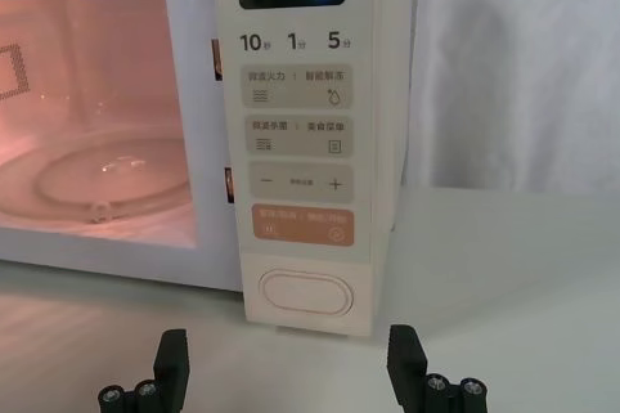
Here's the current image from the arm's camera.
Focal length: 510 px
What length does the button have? approximately 5.8 centimetres
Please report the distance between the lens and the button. approximately 30.6 centimetres
